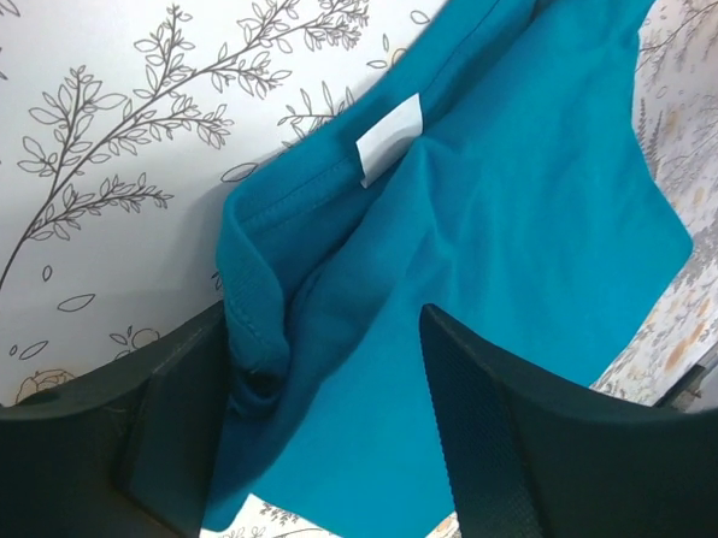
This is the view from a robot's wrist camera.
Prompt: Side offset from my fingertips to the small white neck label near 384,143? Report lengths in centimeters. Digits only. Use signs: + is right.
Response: +1.9

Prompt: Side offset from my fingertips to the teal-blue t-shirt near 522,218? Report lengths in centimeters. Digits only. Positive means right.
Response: +8.1

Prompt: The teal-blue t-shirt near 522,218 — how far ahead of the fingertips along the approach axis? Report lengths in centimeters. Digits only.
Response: 5.5

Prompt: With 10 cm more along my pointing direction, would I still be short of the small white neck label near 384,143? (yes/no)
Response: No

